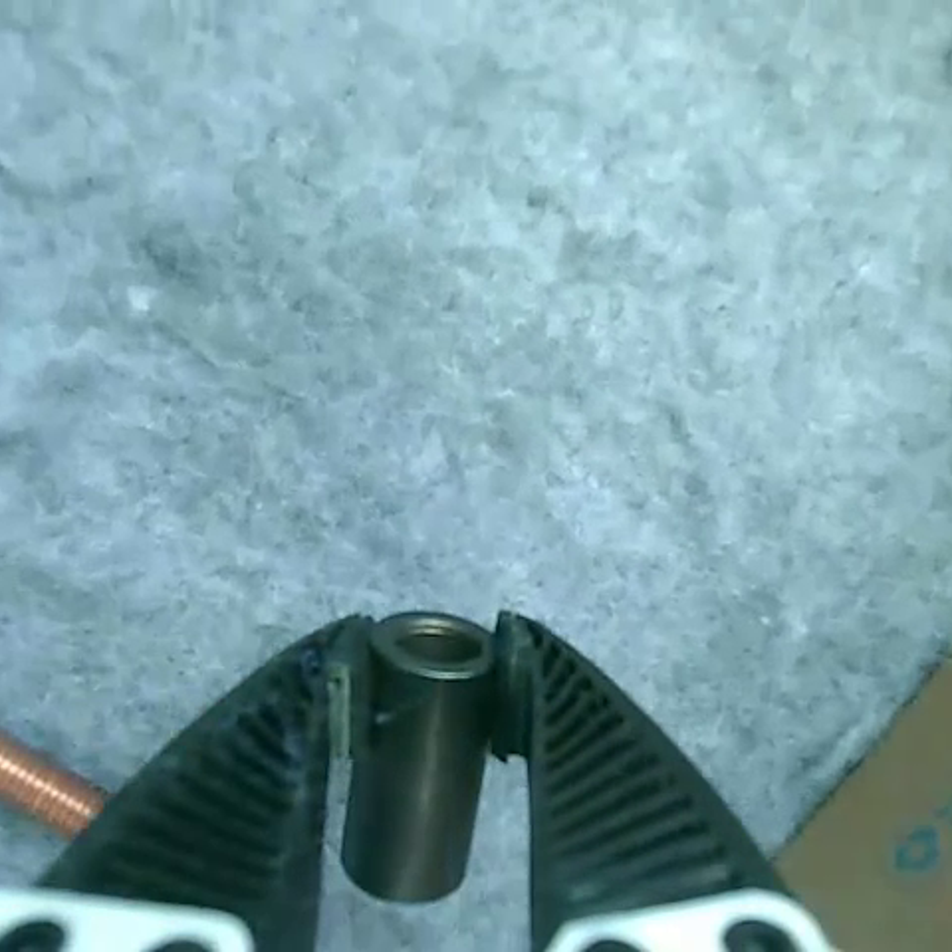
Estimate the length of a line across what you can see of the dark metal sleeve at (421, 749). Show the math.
True size ~ 3.7 cm
Edges: (404, 901), (437, 616)
Size in the image = sqrt((437 - 404)**2 + (901 - 616)**2) = 287 px
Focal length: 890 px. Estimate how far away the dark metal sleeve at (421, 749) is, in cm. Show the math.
Depth = focal length * true size / size in the image = 890 * 3.7 / 287 = 11.5 cm
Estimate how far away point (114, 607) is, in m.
0.15
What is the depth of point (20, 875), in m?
0.15
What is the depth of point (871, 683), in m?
0.16
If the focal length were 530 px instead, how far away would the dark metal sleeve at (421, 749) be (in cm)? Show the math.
Depth = focal length * true size / size in the image = 530 * 3.7 / 287 = 6.8 cm
